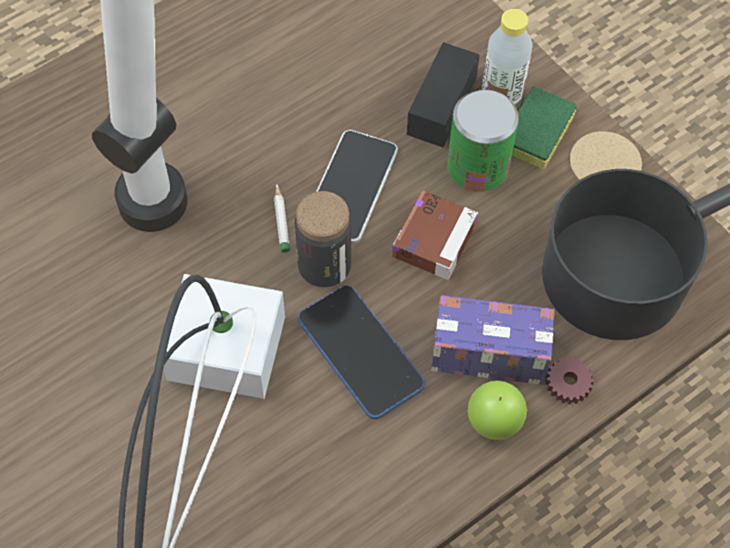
viewer distance to the pot at (x=625, y=251) = 1.5 m.
the pot at (x=625, y=251) ↔ the phone at (x=360, y=352) distance = 0.3 m.
the gear at (x=574, y=373) → the pencil at (x=281, y=221) length = 0.4 m.
nearer to lens (the surface at (x=448, y=35) / the gear at (x=574, y=373)) = The gear at (x=574, y=373).
